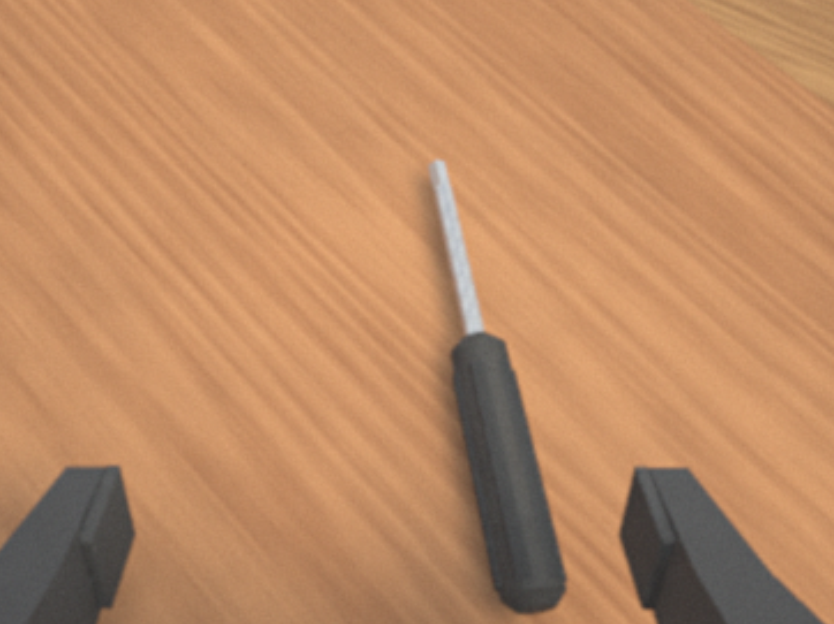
Estimate the left/right move needed to align the gripper with the screwdriver at [498, 443]. (in inches) -> Right: 1.1 inches.
From the wrist camera, does the spot at pixel [551, 286] show up left or right of the gripper? -> Right.
Camera-to-screwdriver at [498, 443] range in inches? -> 7.4 inches.
How far away along the pointing direction is the spot at pixel [551, 286] from the gripper fingertips in inches? -> 4.1 inches.
